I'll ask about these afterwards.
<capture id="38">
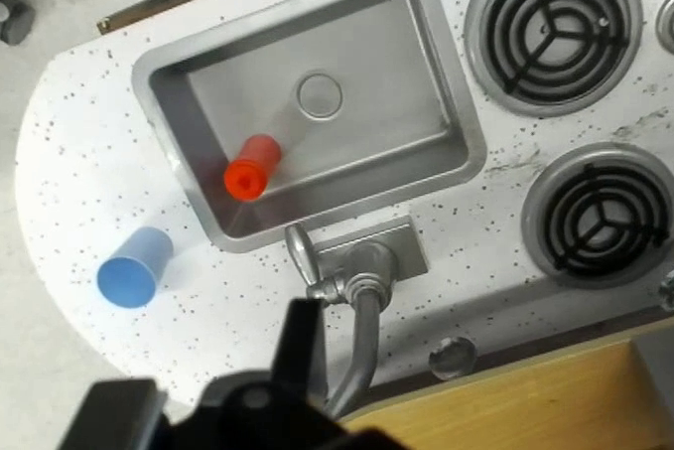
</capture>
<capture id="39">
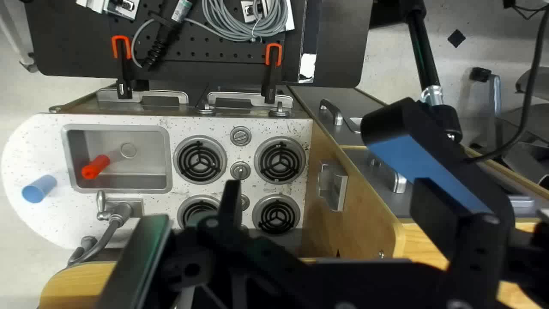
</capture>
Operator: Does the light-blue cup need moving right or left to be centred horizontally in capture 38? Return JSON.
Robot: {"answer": "right"}
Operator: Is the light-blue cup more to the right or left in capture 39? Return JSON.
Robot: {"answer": "left"}
